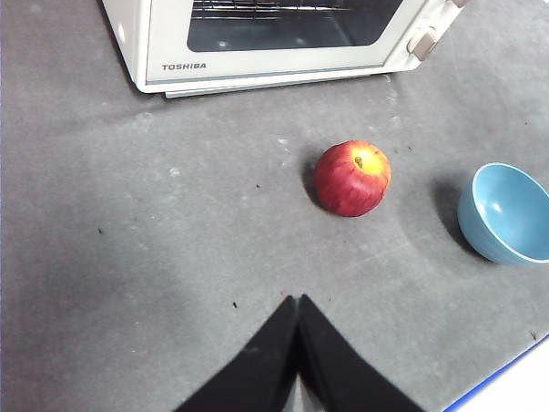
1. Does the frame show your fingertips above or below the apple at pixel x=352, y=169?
below
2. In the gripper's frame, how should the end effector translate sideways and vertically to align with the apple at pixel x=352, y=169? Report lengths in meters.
right 0.050 m, down 0.032 m
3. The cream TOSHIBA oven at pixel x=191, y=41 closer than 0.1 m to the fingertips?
no
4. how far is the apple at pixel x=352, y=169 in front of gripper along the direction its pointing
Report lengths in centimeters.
26.9 cm
